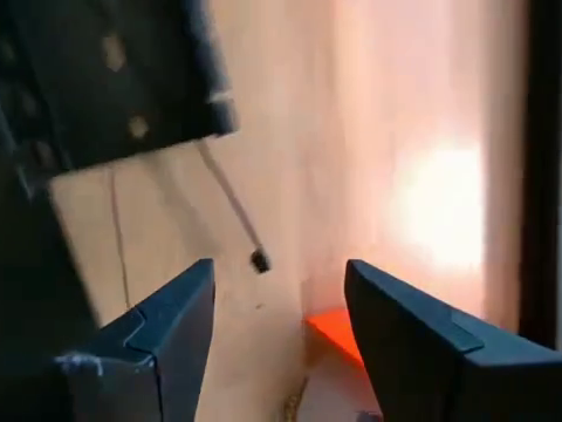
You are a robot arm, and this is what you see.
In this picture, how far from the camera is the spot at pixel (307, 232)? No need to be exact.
about 6 inches
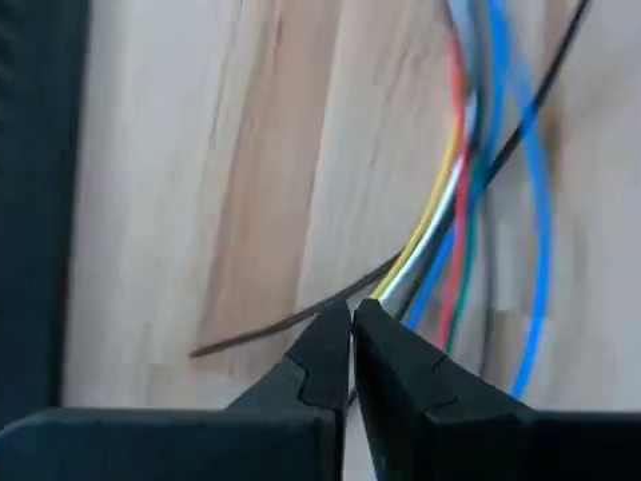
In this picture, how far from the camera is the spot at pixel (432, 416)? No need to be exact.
about 2 inches
